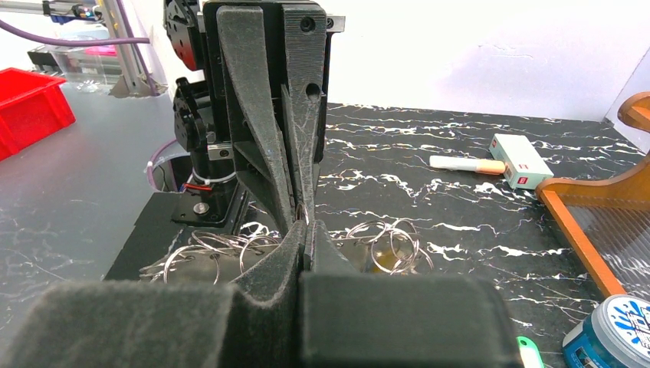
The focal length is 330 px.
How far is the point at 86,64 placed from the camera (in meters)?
0.691

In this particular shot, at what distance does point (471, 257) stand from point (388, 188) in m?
0.151

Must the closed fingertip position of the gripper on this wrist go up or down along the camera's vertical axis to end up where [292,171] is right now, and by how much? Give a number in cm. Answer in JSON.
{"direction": "up", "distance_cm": 2.6}

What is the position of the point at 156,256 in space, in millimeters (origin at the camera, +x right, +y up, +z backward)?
(-194, -79, -380)

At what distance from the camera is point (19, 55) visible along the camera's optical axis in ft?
2.596

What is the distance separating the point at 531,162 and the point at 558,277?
19.8 cm

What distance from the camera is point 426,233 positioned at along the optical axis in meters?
0.432

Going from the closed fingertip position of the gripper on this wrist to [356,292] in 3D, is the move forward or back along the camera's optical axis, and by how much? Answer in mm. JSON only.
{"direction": "back", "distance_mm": 116}

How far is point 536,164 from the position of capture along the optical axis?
1.676 ft

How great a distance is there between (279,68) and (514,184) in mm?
464

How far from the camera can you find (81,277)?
0.354 metres

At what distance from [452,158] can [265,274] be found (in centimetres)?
51.5

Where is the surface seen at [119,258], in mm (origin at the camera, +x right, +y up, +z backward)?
(-234, -81, -375)

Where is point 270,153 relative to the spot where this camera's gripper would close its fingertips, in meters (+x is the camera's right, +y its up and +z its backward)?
(-0.019, 0.034, -0.015)

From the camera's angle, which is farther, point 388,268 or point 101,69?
point 101,69

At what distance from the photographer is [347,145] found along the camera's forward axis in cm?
58.4

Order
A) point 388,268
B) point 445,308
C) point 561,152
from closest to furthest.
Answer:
point 445,308
point 388,268
point 561,152

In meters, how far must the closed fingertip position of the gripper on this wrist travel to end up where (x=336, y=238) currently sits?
0.272

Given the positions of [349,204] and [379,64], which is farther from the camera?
[379,64]

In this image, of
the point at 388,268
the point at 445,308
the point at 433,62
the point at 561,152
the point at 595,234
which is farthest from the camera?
the point at 433,62

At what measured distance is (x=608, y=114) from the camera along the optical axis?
72.4 cm

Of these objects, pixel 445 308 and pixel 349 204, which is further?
pixel 349 204

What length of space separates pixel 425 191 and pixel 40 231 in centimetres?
50.9

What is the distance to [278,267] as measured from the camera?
90 mm

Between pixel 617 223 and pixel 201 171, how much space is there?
58.0cm

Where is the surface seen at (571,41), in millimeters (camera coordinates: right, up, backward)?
(483, 286, -646)

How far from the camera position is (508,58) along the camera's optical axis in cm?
66.8
